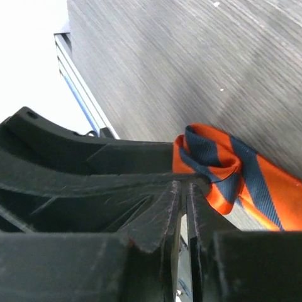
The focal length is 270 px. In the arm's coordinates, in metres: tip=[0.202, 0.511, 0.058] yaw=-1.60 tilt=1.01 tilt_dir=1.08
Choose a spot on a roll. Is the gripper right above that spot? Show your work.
Roll: pixel (208, 158)
Where the gripper would land: (211, 176)
Offset right in the picture: about -0.012 m
Offset up in the picture: about 0.004 m
Picture right, in the arm's axes = (cos(yaw), sin(yaw)) = (cos(-1.60), sin(-1.60)) = (-0.029, -1.000)
Picture up, in the arm's axes = (-sin(yaw), cos(yaw)) = (1.000, -0.029)
Move = offset right * picture right + offset up * picture up = -0.012 * (-0.029, -1.000) + 0.004 * (1.000, -0.029) = (0.004, 0.012) m
Target = tip + move = (0.202, 0.511) + (0.004, 0.012) = (0.206, 0.523) m
Distance to move = sqrt(0.004^2 + 0.012^2) = 0.013 m
Lined up (within 0.02 m)? 0.013 < 0.02, so yes
